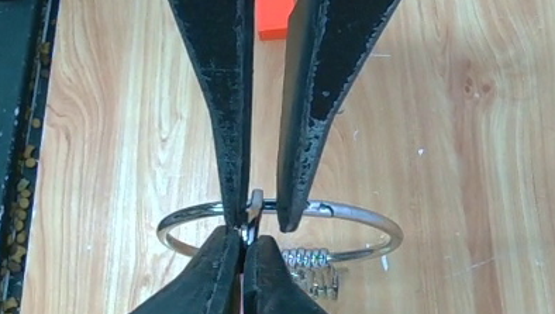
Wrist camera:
So how far away from us is the spot at (362, 11) in this picture? It's 11.1 centimeters away.
Tell me which of the spot at (107, 211) and the spot at (309, 89) is more distant from the lens. The spot at (107, 211) is more distant.
Please estimate how far the spot at (262, 92) lies from the spot at (307, 73). Just about 26.4 centimeters.
Between the spot at (262, 92) and the spot at (307, 73), what's closest to the camera? It looks like the spot at (307, 73) is nearer.
Depth estimate for the spot at (99, 104), please. 38.9 centimeters or so.
How far away does the spot at (344, 171) sit from the point where this was shot? I'd estimate 36.1 centimeters.
